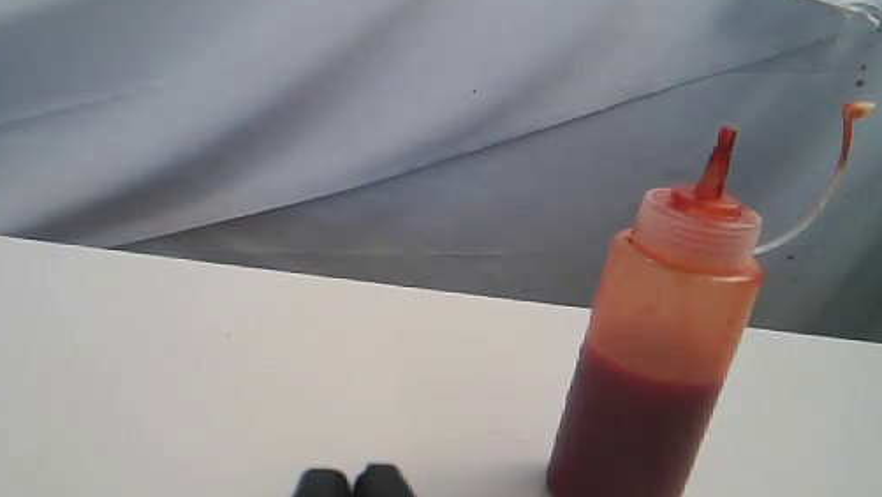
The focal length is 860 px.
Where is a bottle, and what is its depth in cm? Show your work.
Position in the image: (654, 367)
Edge pixels: (609, 254), (747, 321)
Size in pixels = √((747 - 609)² + (321 - 254)²) = 153 px
Physical size ≈ 6.9 cm
Distance from the camera = focal length · physical size / size in pixels = 860 · 6.9 / 153 = 38.8 cm
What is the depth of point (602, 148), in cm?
122.1
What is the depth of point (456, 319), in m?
0.664
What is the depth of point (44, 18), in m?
0.963
